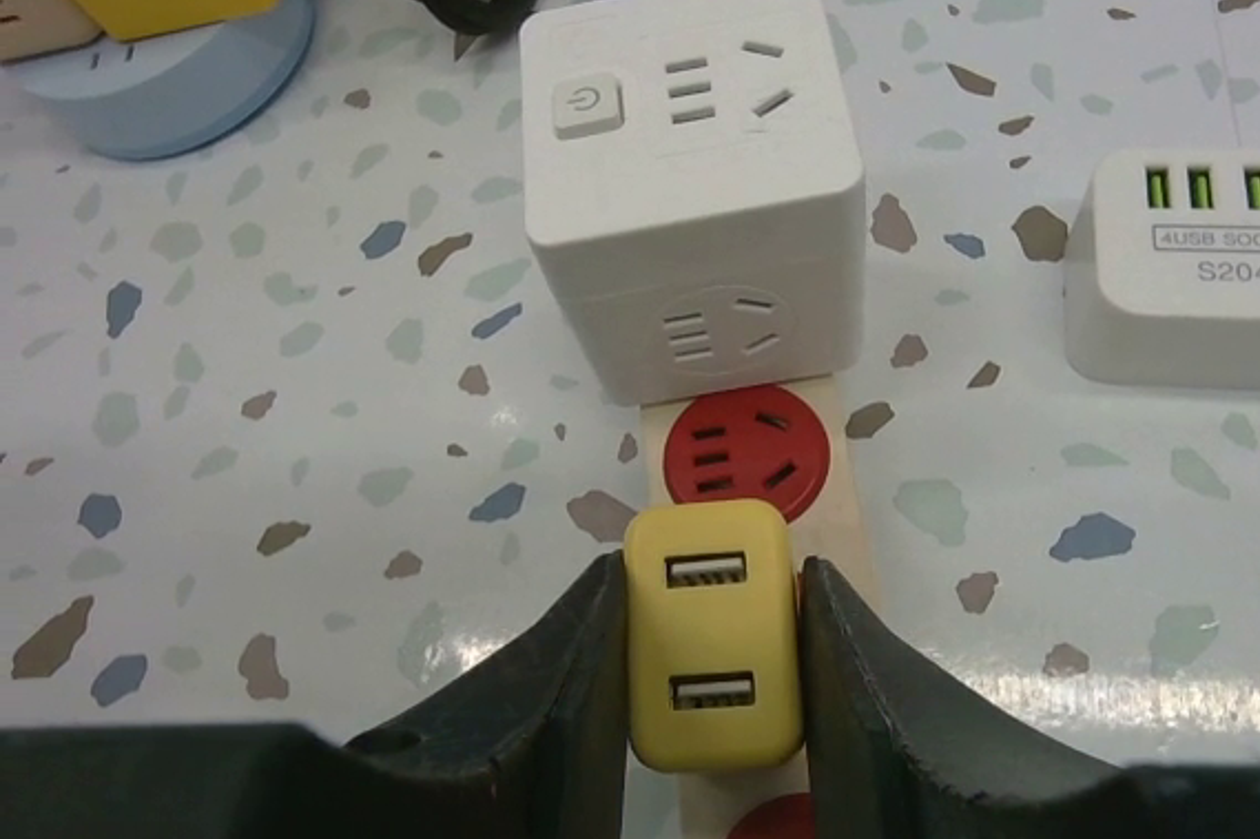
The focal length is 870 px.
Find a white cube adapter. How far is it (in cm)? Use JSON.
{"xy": [687, 158], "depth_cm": 14.0}
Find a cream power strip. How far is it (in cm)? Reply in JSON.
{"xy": [838, 534], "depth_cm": 17.7}
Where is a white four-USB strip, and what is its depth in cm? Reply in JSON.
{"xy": [1241, 268], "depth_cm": 18.8}
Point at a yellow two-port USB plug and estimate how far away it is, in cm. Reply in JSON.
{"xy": [709, 634], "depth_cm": 13.0}
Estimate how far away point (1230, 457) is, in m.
0.204
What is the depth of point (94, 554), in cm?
22.9
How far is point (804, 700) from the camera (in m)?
0.134
